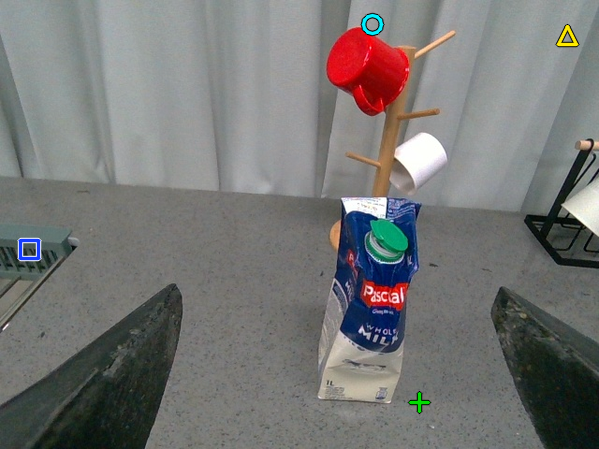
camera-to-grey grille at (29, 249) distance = 56.6 cm
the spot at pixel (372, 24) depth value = 55.2 cm
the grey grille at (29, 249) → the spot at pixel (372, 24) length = 62.0 cm
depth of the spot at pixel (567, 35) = 54.5 cm
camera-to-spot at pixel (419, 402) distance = 37.6 cm
